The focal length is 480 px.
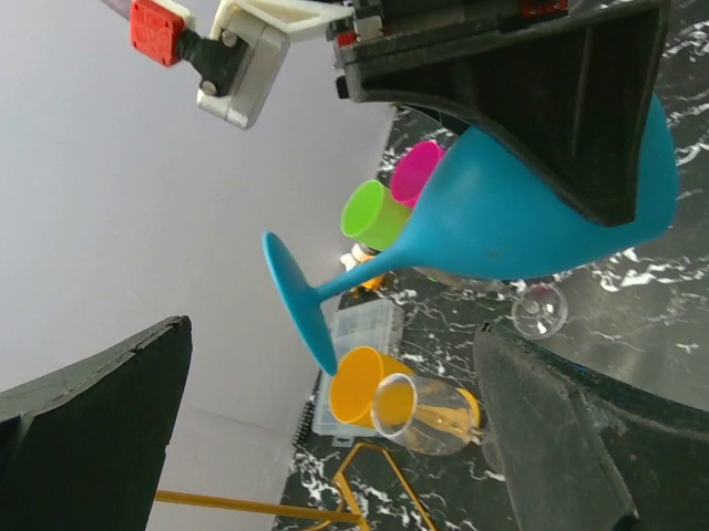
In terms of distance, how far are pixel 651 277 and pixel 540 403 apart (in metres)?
0.46

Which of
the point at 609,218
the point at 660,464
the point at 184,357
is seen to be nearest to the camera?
the point at 660,464

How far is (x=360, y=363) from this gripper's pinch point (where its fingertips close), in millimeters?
402

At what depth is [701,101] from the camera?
20.39 inches

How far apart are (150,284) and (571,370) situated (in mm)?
707

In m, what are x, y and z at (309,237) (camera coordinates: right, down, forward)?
(-0.084, -0.052, 0.887)

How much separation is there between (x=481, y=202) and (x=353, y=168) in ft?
2.58

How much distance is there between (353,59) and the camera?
15.3 centimetres

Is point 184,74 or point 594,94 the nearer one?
point 594,94

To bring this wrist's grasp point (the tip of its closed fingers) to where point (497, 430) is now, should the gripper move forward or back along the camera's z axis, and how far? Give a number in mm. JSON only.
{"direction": "back", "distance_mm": 20}

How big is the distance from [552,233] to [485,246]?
27mm

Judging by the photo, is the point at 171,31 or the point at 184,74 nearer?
the point at 171,31

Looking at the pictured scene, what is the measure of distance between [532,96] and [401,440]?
33.6cm

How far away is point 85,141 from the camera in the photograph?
0.68 m

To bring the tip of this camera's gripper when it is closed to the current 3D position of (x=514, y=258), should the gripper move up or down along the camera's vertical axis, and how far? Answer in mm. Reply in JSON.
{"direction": "up", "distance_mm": 22}

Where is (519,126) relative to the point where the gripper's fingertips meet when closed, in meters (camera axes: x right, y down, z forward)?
(0.065, -0.067, 0.019)

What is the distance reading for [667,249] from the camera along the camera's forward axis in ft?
1.59

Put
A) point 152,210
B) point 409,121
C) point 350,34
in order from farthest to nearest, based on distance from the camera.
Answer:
1. point 409,121
2. point 152,210
3. point 350,34

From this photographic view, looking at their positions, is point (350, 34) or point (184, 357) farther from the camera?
point (350, 34)

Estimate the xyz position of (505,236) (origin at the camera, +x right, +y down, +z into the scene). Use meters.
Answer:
(0.063, -0.012, 0.202)

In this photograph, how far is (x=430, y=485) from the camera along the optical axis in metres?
0.58

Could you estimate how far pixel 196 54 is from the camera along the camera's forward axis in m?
0.17

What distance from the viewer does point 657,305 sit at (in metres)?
0.47

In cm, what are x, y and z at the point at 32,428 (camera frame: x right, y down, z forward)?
(-4.9, 2.5, 7.0)

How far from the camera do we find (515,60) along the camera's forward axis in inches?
6.18

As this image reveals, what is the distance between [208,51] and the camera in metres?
0.17

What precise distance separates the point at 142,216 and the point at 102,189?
0.216 feet
